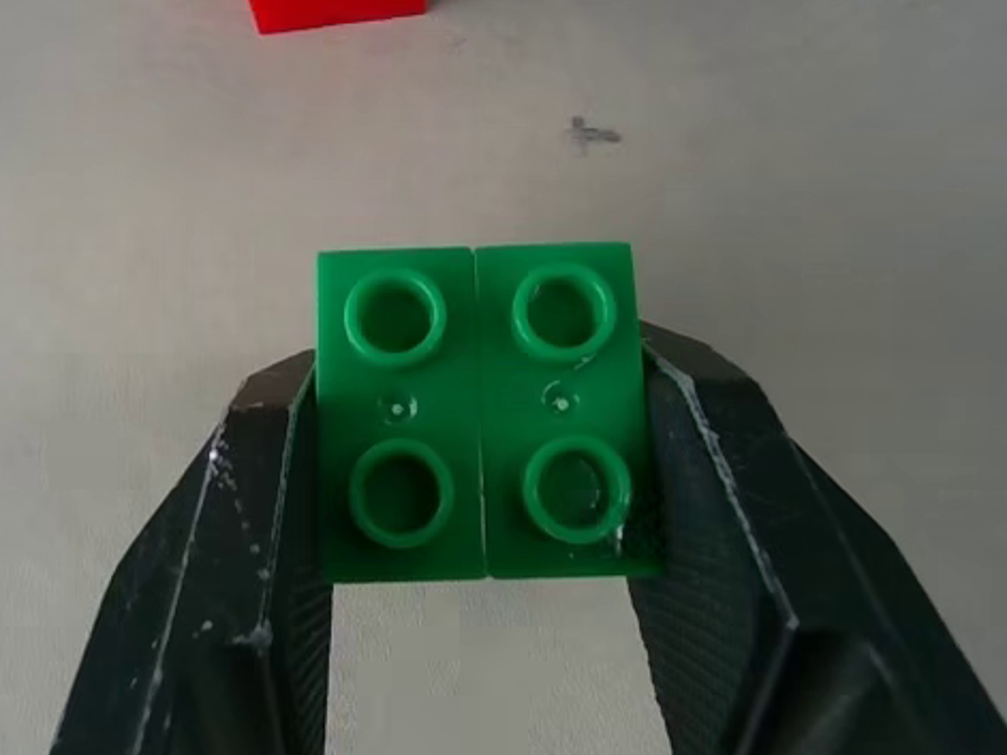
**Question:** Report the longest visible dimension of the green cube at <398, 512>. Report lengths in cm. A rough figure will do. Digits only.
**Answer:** 3

